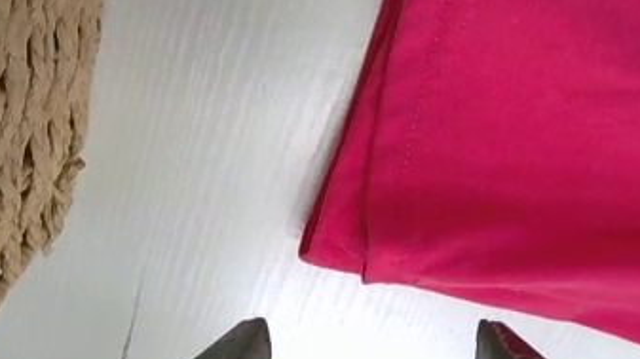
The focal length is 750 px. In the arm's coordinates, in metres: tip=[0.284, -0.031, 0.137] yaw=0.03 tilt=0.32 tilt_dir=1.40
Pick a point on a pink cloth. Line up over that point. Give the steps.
Pink cloth: at (629, 126)
Going straight down, the gripper lands at: (352, 112)
Gap right in the picture ≈ 0.091 m
Gap up in the picture ≈ -0.005 m
Picture right, in the arm's axes = (cos(yaw), sin(yaw)) = (cos(0.03), sin(0.03)) = (1.000, 0.030)
Picture up, in the arm's axes = (-sin(yaw), cos(yaw)) = (-0.030, 1.000)
Move = gap right * picture right + gap up * picture up = 0.091 * (1.000, 0.030) + (-0.005) * (-0.030, 1.000) = (0.091, -0.002) m
Goal = tip + move = (0.284, -0.031) + (0.091, -0.002) = (0.375, -0.033) m
Distance to move = sqrt(0.091^2 + (-0.002)^2) = 0.091 m
Lined up before the move (within 0.02 m)? 0.091 >= 0.02, so no
